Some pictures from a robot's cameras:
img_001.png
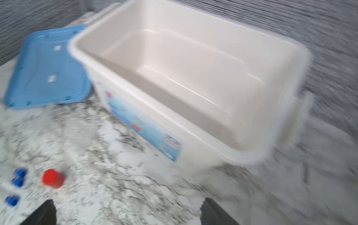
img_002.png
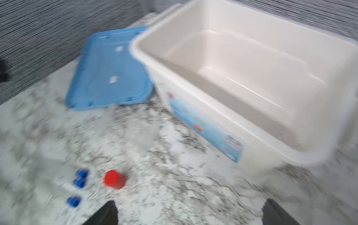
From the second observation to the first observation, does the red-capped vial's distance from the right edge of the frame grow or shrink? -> grow
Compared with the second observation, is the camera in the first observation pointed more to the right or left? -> right
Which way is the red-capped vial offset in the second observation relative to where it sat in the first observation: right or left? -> right
